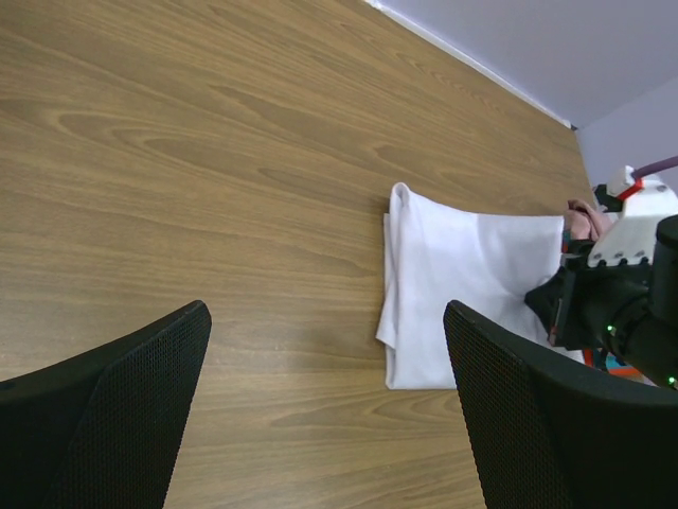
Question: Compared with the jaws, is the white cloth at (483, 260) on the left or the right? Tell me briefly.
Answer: It's right for the white cloth at (483, 260).

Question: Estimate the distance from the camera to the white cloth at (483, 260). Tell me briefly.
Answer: The camera is 18.7 in from the white cloth at (483, 260).

